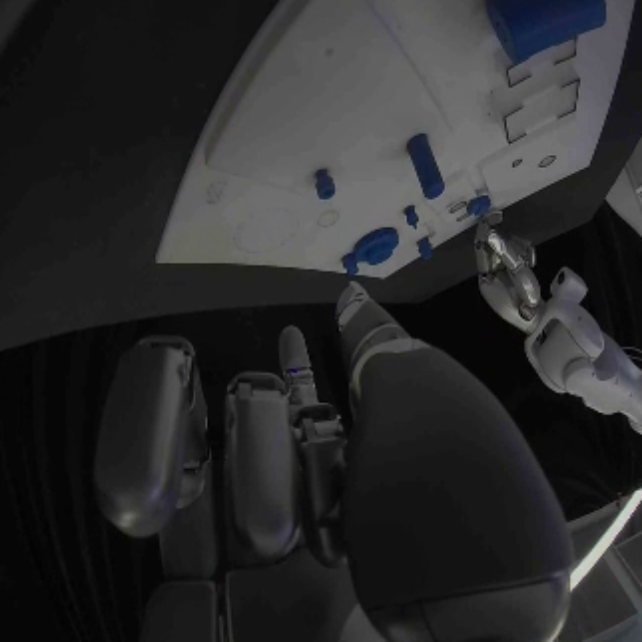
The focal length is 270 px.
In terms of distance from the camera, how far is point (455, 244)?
1.500 feet

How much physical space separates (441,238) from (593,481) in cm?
128.7

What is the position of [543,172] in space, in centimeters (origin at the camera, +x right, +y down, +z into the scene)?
(27.1, -16.8, 25.2)

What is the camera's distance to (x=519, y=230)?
1.509 ft

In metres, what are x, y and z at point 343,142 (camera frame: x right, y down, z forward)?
(0.012, -0.095, 0.166)

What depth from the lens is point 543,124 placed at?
0.181m

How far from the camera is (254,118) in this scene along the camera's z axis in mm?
130

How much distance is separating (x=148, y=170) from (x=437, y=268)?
1.881 feet

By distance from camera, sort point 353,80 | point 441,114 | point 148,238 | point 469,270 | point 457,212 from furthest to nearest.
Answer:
point 469,270, point 457,212, point 148,238, point 441,114, point 353,80

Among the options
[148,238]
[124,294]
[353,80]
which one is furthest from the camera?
[124,294]

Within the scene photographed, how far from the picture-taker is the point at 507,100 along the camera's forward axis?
0.479 ft

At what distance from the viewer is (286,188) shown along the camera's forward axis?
0.188 meters

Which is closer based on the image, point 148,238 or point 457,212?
point 148,238

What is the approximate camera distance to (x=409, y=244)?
39.3cm

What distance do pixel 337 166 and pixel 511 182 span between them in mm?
240

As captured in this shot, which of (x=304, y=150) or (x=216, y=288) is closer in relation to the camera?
(x=304, y=150)

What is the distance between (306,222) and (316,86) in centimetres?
13.9

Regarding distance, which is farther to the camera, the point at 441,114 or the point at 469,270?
the point at 469,270

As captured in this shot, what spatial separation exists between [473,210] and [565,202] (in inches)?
11.13

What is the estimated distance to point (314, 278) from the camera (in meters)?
0.408

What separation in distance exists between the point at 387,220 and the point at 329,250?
0.248 feet

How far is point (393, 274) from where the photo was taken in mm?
519

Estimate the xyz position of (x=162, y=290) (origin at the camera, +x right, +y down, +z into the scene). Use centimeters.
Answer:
(-17.5, -3.2, 27.3)
